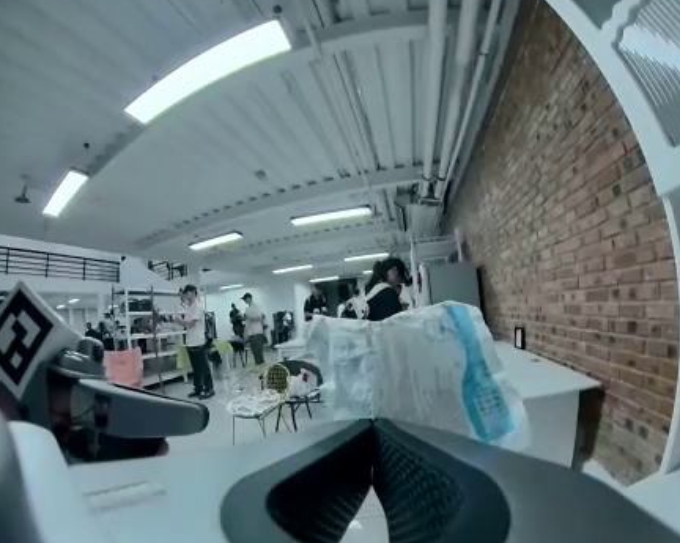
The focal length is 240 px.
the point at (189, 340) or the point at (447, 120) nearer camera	the point at (447, 120)
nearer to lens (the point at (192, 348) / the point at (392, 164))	the point at (392, 164)
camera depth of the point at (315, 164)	2.76 m
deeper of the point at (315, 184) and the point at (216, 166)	the point at (315, 184)
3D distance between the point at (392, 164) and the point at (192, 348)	3.81 m
